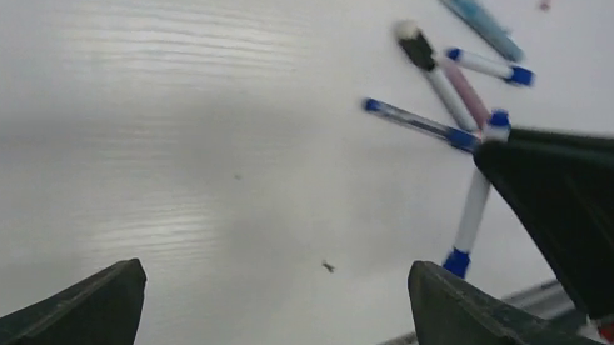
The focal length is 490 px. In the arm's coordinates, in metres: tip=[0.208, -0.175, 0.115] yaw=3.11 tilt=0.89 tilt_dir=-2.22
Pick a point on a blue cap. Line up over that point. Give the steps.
Blue cap: at (523, 76)
Spot straight below the gripper: (148, 211)
Error right in the image ≈ 0.311 m
Error up in the image ≈ 0.075 m
Image right, in the arm's axes = (cos(yaw), sin(yaw)) = (cos(3.11), sin(3.11)) = (-1.000, 0.032)
Image up, in the arm's axes = (-sin(yaw), cos(yaw)) = (-0.032, -1.000)
Move = error right × image right + error up × image up = 0.311 × (-1.000, 0.032) + 0.075 × (-0.032, -1.000) = (-0.313, -0.065) m
Target = tip + move = (0.208, -0.175) + (-0.313, -0.065) = (-0.105, -0.240) m
Length of the move = √((-0.313)² + (-0.065)²) = 0.320 m
Already lined up (within 0.02 m)? 0.320 ≥ 0.02, so no
